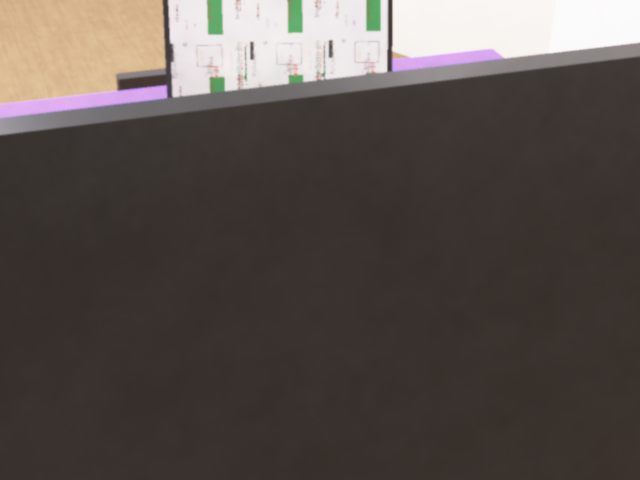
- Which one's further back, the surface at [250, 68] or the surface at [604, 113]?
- Between the surface at [250, 68] and the surface at [604, 113], the more distant from the lens is the surface at [250, 68].
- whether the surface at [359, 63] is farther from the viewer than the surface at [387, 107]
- Yep.
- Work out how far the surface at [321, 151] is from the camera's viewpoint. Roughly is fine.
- Looking through the camera, the surface at [321, 151] is about 617mm away.
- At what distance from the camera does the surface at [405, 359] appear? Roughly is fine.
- Looking through the camera, the surface at [405, 359] is about 723mm away.
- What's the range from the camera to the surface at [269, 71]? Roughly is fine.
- The camera is separated from the surface at [269, 71] by 1729mm.
